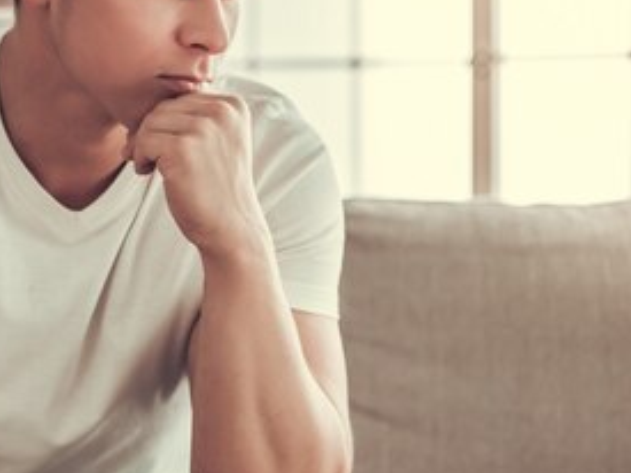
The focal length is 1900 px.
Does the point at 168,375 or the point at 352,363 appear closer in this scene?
the point at 168,375

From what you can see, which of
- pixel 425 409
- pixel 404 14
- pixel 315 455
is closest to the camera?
pixel 315 455

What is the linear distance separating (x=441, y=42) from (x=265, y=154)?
1667 mm

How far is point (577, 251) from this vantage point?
2237mm

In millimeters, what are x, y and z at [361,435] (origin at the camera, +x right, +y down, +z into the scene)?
(52, 225, 2154)

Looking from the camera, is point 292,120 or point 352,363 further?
point 352,363

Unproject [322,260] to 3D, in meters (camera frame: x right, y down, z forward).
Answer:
(0.01, 0.02, 1.79)

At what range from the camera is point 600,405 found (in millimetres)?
2175

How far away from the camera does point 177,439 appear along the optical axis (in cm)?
184

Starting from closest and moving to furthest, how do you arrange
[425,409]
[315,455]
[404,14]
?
[315,455] → [425,409] → [404,14]

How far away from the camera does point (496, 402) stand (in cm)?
216

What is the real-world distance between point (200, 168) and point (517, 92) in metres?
1.82

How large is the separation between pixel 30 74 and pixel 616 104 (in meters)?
1.74

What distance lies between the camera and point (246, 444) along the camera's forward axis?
63.8 inches

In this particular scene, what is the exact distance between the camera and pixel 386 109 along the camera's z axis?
3500mm

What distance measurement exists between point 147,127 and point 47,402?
0.87 feet

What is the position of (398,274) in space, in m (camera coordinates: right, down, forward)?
(0.10, 0.04, 2.20)

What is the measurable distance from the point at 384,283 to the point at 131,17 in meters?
0.64

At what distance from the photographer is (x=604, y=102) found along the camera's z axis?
3.32 metres

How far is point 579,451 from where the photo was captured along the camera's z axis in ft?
7.10

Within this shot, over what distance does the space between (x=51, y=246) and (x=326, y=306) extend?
264mm

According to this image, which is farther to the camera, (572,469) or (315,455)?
(572,469)

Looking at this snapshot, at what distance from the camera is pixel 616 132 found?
10.9 ft
